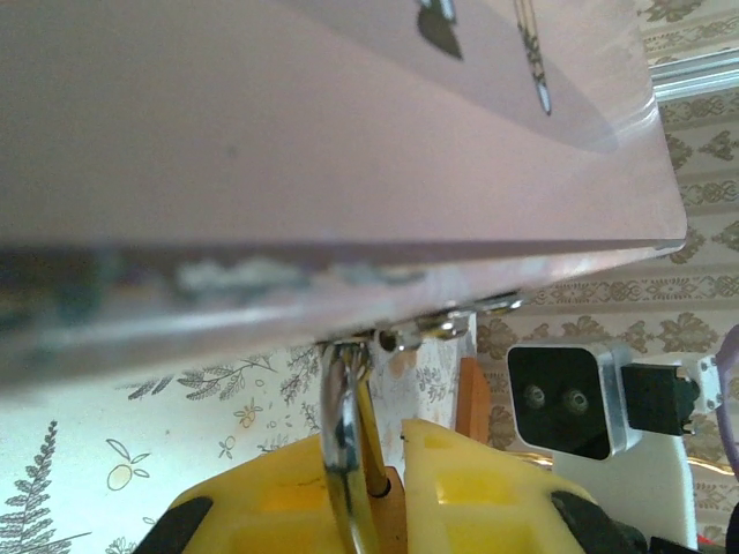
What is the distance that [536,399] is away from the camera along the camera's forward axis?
0.584 ft

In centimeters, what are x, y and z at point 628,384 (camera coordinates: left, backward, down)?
(-9.1, -15.8, 3.8)

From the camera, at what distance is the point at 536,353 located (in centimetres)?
17.5

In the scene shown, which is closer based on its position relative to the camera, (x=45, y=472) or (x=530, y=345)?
(x=45, y=472)

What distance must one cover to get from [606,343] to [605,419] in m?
0.03

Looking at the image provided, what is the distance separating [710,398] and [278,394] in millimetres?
184

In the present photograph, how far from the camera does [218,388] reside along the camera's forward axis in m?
0.19

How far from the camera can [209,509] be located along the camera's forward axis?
61 millimetres

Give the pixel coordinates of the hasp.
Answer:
(430, 332)

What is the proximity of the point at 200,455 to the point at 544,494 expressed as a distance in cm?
15.3

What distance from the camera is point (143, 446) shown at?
0.506 feet

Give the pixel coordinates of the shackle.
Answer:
(343, 421)

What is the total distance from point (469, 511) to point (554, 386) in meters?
0.13

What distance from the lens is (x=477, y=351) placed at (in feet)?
2.46

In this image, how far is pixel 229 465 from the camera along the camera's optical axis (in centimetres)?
19.2

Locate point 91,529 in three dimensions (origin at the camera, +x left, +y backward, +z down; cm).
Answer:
(8.6, -13.6, 7.7)

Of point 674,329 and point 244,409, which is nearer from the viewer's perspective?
point 244,409

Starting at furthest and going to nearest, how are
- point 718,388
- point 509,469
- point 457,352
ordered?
point 457,352 > point 718,388 > point 509,469

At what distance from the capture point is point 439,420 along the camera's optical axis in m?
0.48
